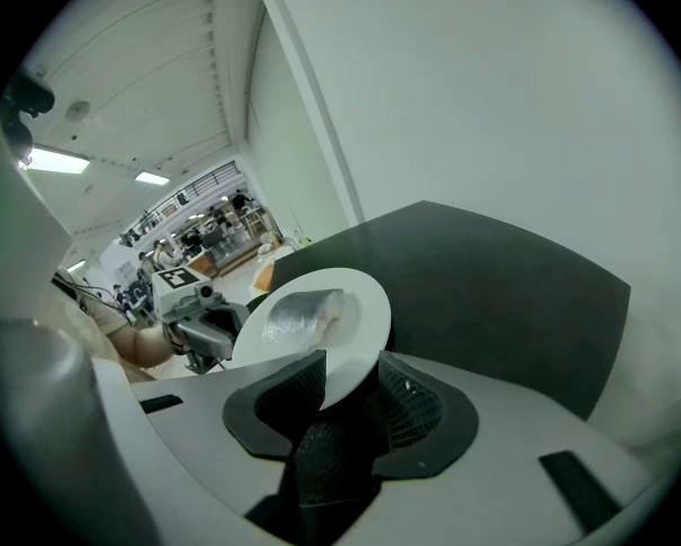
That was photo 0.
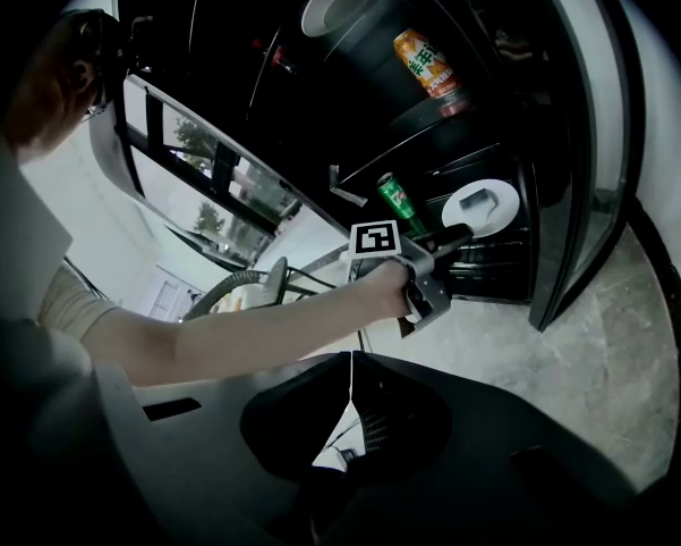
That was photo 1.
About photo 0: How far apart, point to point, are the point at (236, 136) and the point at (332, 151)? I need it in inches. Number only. 148.7
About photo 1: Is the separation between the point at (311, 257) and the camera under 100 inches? Yes.
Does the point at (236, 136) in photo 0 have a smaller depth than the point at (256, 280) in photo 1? No.
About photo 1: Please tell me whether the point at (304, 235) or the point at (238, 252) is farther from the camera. point at (238, 252)
